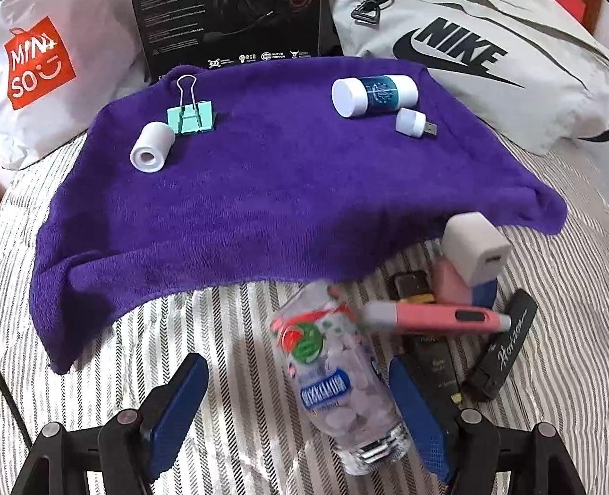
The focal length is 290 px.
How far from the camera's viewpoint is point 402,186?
19.3 centimetres

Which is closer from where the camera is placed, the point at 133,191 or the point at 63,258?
the point at 63,258

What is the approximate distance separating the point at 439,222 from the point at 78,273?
0.20 m

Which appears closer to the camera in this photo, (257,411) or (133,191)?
(257,411)

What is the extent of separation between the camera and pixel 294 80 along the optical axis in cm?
25.7

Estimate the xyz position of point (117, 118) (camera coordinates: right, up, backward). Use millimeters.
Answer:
(-178, 131, -218)

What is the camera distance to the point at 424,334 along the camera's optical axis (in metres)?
0.13

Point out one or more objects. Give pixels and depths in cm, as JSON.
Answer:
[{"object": "mint binder clip", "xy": [191, 114], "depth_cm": 21.8}, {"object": "pink pen", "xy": [439, 317], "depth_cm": 12.2}, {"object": "striped bedsheet", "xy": [218, 463], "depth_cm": 10.4}, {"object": "blue-and-white cylinder", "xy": [374, 93], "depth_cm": 21.8}, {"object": "small USB plug", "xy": [413, 122], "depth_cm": 21.3}, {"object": "white charger cube", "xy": [475, 248], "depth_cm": 12.2}]

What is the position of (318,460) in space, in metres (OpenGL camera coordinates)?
(0.007, -0.097, -0.107)

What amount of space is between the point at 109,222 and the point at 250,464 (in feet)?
0.59

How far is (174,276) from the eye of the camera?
0.445ft

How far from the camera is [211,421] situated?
0.381 ft

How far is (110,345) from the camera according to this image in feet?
0.44

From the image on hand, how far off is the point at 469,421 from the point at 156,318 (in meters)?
0.16

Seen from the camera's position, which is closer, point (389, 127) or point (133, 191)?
point (133, 191)

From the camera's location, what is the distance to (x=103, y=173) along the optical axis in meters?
0.19

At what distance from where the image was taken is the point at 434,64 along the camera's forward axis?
24.9 centimetres

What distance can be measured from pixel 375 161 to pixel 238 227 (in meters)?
0.12
